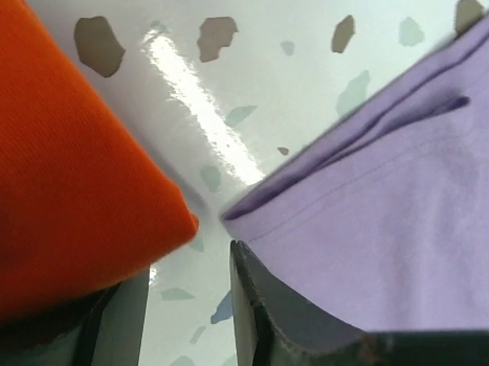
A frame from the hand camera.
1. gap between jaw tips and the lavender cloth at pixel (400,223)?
That's about 112 mm.
